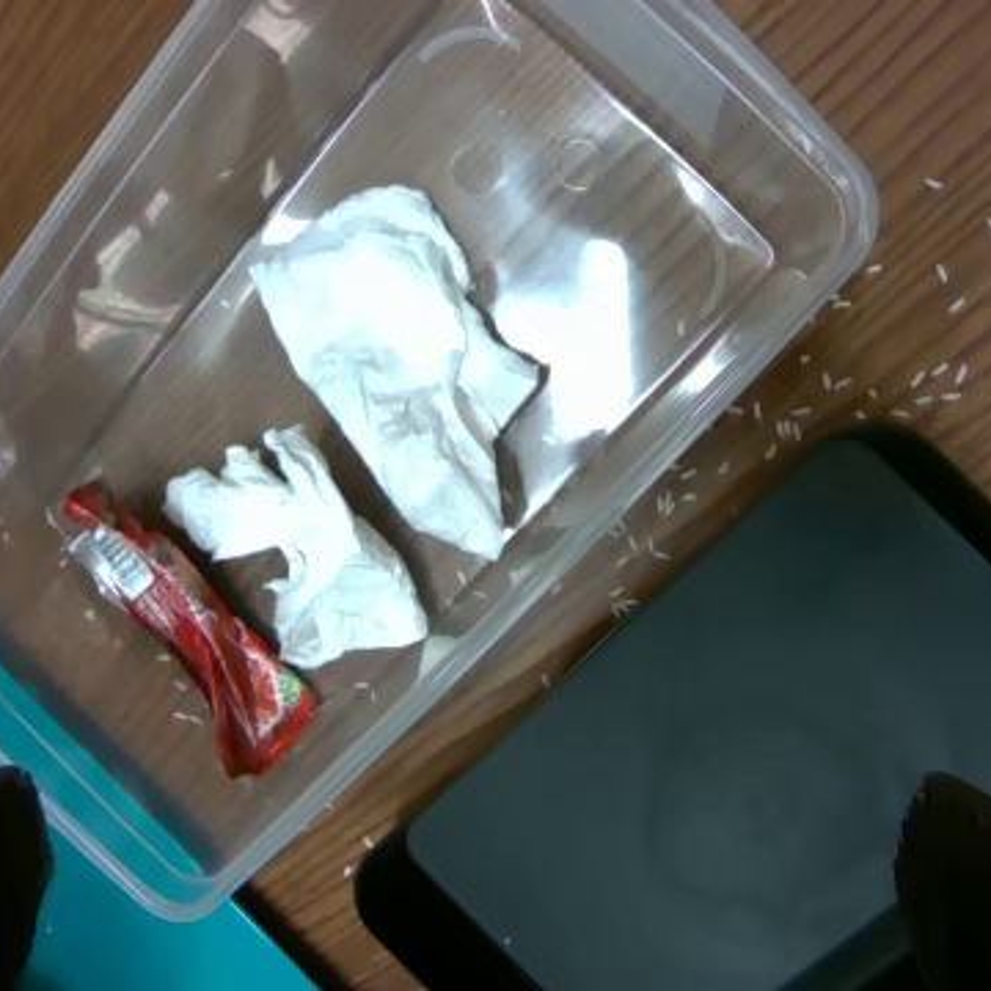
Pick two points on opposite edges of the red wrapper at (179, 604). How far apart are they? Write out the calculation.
True size ≈ 13.6 cm
Endpoints: (93, 483), (284, 753)
Size in the image = √((284 - 93)² + (753 - 483)²) = 331 px
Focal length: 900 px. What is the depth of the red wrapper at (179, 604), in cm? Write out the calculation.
Depth = focal length × true size / size in the image = 900 × 13.6 / 331 = 37.0 cm
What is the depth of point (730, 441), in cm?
33.2
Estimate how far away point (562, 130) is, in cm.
32.9
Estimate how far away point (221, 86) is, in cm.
27.6
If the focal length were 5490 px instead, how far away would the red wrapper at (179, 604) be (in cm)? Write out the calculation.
Depth = focal length × true size / size in the image = 5490 × 13.6 / 331 = 225.6 cm
